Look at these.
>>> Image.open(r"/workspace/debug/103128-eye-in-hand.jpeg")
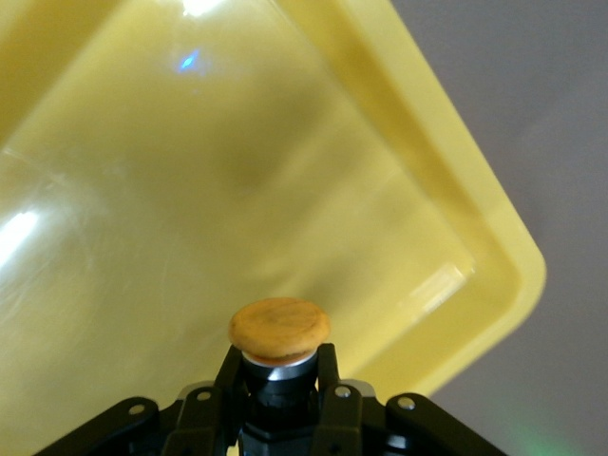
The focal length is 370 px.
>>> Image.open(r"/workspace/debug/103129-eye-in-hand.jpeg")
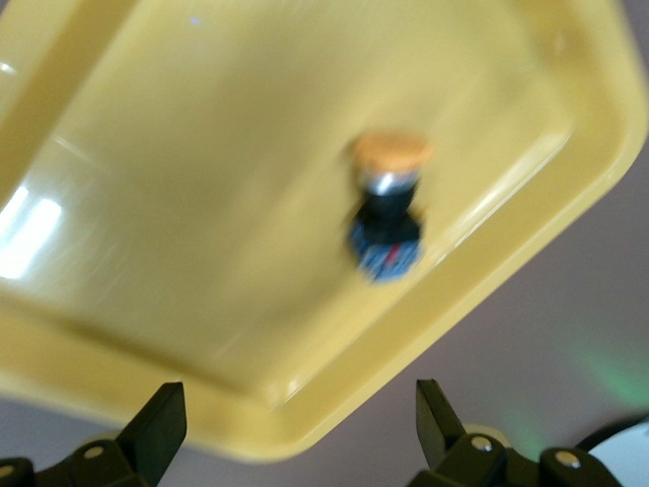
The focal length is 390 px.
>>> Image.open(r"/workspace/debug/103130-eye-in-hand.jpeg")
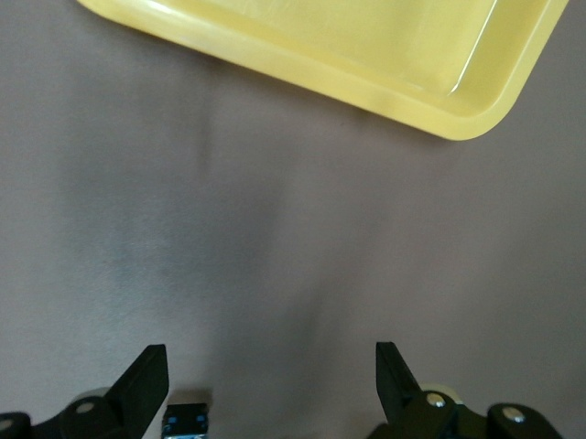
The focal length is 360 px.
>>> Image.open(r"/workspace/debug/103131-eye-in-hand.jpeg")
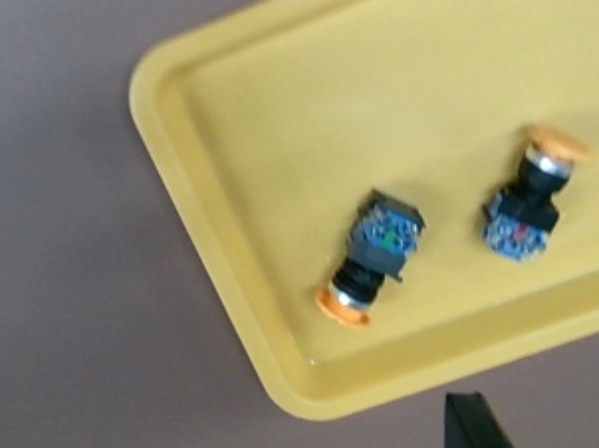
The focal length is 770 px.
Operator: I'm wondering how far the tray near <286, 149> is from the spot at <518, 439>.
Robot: Around 263 mm.
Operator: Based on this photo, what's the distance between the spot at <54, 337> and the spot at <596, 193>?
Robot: Roughly 365 mm.
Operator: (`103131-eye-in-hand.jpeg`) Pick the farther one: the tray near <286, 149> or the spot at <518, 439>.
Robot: That would be the spot at <518, 439>.
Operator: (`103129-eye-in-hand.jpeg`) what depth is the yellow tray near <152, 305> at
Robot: It's about 227 mm away.
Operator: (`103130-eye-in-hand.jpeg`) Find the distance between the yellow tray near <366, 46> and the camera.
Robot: Approximately 211 mm.
